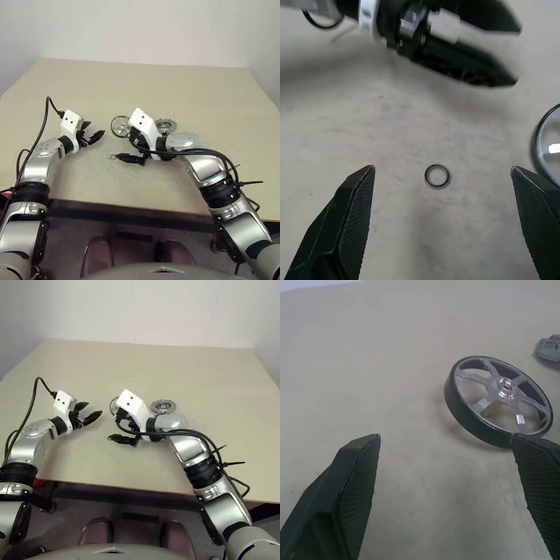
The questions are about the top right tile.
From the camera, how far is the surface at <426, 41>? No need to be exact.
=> 154mm
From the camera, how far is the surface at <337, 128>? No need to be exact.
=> 221mm
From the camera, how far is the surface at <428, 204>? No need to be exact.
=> 179mm
